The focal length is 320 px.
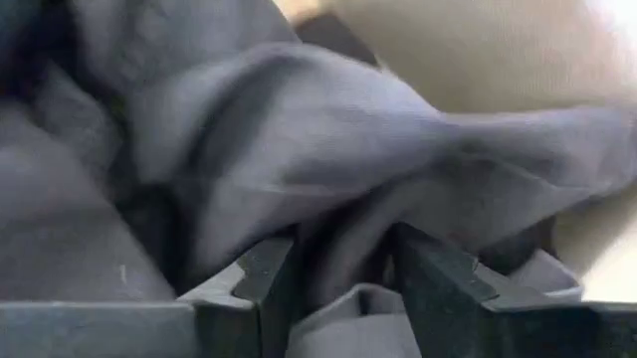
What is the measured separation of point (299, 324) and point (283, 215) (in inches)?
1.34

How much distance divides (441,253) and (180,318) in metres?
0.064

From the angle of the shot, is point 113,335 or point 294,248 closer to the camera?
point 113,335

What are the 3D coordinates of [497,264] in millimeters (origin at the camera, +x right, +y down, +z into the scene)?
(66, 31, 119)

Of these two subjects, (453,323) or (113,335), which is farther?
(453,323)

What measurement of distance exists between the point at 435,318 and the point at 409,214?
0.037m

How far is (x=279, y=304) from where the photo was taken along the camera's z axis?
71 mm

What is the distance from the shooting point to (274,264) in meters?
0.072

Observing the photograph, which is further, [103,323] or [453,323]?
[453,323]

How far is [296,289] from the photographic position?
9.3 centimetres

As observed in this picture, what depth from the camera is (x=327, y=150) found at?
8.6 centimetres

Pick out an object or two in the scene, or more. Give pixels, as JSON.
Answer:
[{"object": "dark grey garment", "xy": [342, 253]}]

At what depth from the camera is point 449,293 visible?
0.225ft

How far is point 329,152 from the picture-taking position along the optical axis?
8.6 centimetres

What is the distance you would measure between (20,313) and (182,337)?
0.67 inches

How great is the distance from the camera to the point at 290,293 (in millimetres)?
84

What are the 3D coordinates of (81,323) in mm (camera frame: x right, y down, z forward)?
(-25, 15, 34)

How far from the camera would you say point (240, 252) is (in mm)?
96
